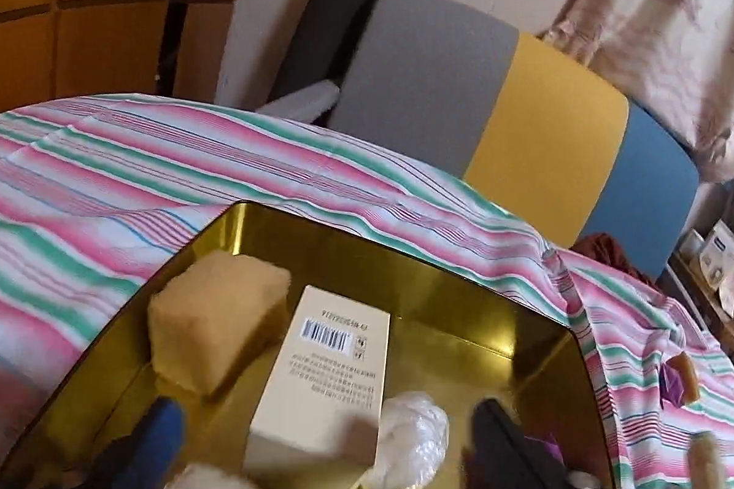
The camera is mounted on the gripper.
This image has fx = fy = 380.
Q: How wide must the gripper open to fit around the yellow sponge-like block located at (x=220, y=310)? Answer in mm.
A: 58 millimetres
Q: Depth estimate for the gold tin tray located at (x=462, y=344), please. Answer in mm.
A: 278 millimetres
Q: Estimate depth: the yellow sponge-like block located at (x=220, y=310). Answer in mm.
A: 174 millimetres
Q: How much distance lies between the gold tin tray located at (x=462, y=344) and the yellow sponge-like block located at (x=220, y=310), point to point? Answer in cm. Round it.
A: 19 centimetres
